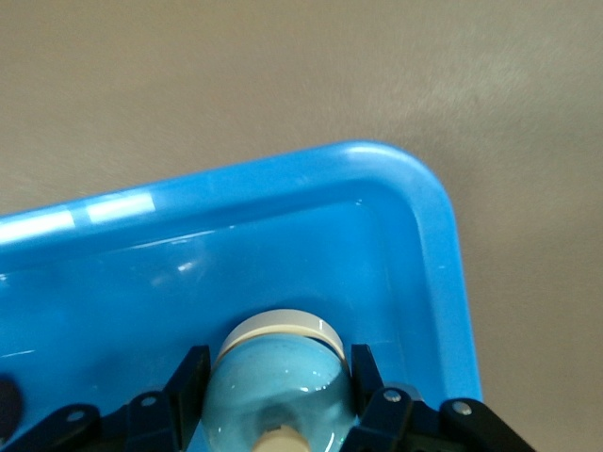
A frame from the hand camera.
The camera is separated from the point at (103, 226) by 13 centimetres.
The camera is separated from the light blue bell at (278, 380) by 12 centimetres.
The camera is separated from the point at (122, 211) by 13 centimetres.
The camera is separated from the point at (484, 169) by 16 centimetres.
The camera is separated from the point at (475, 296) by 17 centimetres.
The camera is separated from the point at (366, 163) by 13 centimetres.
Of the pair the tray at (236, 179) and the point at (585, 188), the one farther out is the point at (585, 188).
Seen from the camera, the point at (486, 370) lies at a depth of 17 centimetres.
